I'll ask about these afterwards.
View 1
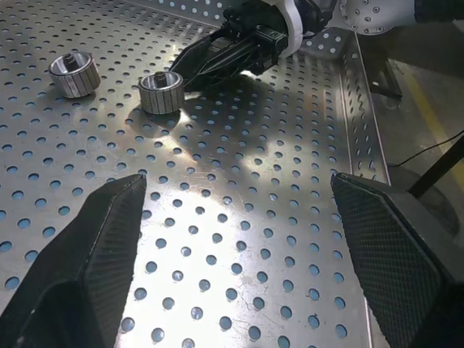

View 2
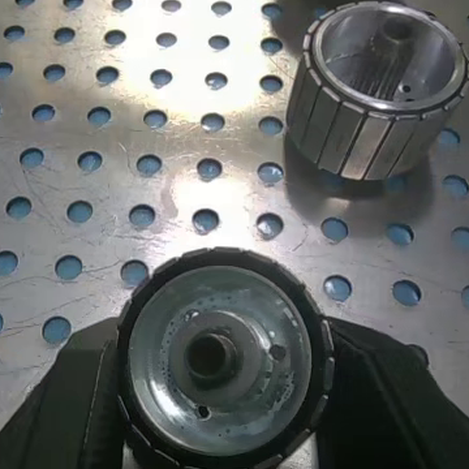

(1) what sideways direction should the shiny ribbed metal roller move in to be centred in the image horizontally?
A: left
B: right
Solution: A: left
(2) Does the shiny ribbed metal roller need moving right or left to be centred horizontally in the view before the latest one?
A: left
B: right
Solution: B: right
